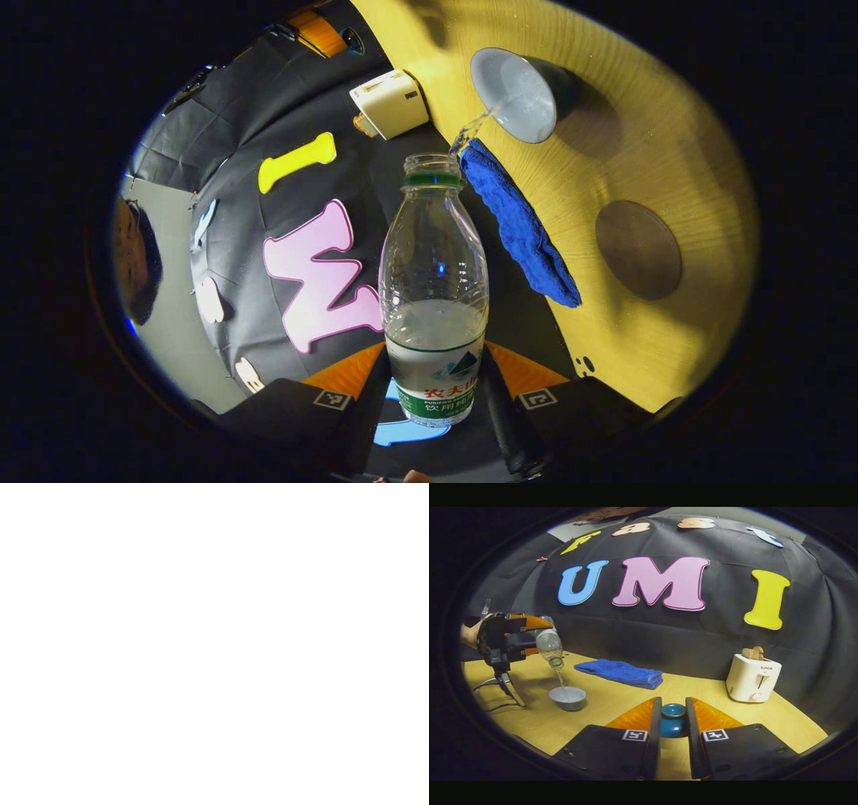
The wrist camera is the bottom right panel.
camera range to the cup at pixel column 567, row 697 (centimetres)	28.4
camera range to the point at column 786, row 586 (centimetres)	32.4
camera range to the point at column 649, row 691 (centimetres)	43.2
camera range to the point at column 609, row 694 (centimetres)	38.1
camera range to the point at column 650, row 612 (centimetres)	57.1
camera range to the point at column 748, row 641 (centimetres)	44.1
